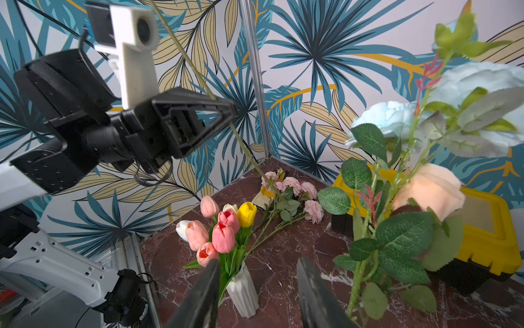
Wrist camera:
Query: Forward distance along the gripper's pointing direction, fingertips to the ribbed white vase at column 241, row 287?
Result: 0.178m
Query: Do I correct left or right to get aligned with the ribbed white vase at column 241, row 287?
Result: left
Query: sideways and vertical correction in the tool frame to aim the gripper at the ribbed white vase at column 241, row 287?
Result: left by 0.038m; down by 0.314m
